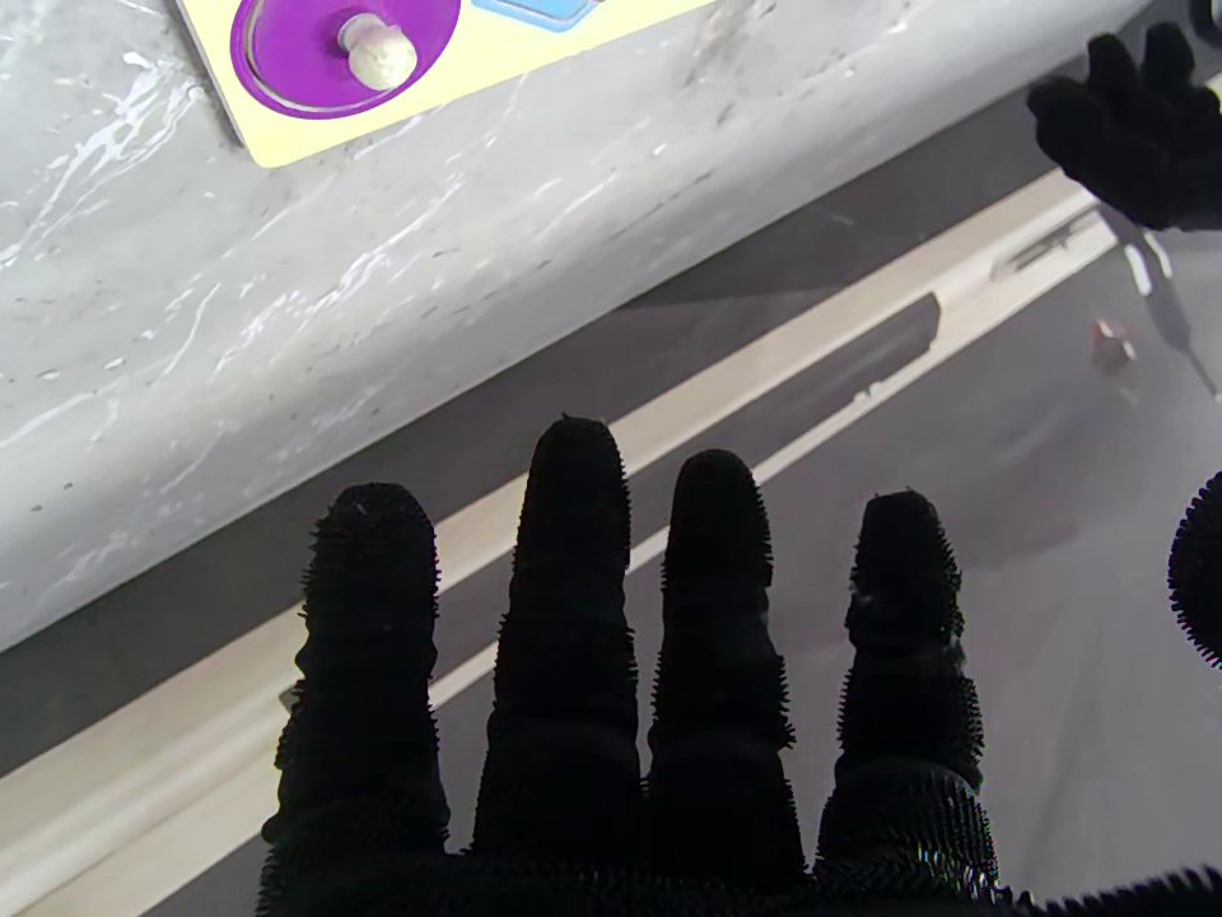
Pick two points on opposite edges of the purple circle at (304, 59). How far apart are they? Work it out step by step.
Real size ~ 4.4 cm
Endpoints: (232, 59), (437, 59)
Size in pixels = 437 - 232 = 205 px
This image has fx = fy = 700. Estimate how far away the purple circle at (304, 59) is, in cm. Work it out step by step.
Depth = focal length * real size / size in pixels = 700 * 4.4 / 205 = 15.0 cm
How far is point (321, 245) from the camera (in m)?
0.216
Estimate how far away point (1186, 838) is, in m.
0.680
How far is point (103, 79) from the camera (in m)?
0.125
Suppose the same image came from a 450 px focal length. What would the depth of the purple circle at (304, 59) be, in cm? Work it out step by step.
Depth = focal length * real size / size in pixels = 450 * 4.4 / 205 = 9.7 cm
